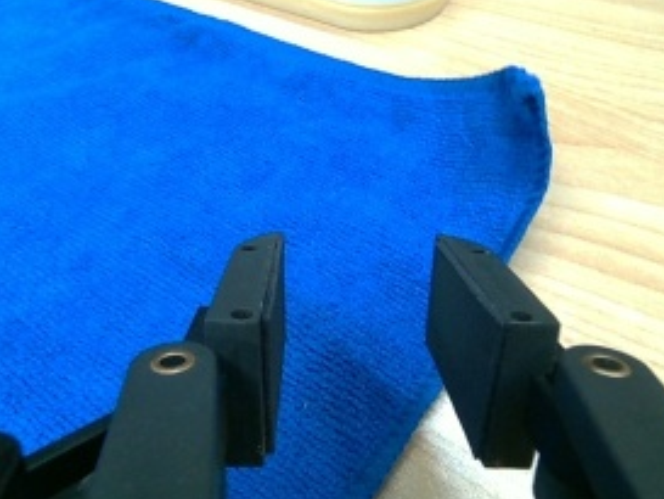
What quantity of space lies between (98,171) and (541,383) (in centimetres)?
15.5

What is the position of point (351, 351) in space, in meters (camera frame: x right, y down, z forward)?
(0.005, 0.025, 0.131)

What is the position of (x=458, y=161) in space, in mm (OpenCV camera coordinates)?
(39, -27, 165)

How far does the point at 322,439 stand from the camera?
4.67 inches

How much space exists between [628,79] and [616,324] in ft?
0.369

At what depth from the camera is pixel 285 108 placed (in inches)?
7.53

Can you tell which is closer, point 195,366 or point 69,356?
point 195,366

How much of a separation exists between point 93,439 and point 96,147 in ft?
0.469

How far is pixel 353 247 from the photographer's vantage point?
0.152 metres

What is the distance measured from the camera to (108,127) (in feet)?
0.621

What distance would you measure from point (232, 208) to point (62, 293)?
54 mm

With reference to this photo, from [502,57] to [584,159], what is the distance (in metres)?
0.062

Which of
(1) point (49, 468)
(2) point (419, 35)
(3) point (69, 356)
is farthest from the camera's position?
(2) point (419, 35)

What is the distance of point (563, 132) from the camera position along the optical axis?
0.184 metres

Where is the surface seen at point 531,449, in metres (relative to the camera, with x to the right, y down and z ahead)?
(0.029, 0.029, 0.077)

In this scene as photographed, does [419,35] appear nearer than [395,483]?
No

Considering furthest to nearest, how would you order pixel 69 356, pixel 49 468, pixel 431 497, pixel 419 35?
pixel 419 35 → pixel 69 356 → pixel 431 497 → pixel 49 468

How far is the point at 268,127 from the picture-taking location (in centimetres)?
18.6

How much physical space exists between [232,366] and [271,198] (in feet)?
0.321

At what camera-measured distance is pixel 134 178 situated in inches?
6.79

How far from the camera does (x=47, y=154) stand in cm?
18.2

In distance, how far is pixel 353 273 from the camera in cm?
14.6
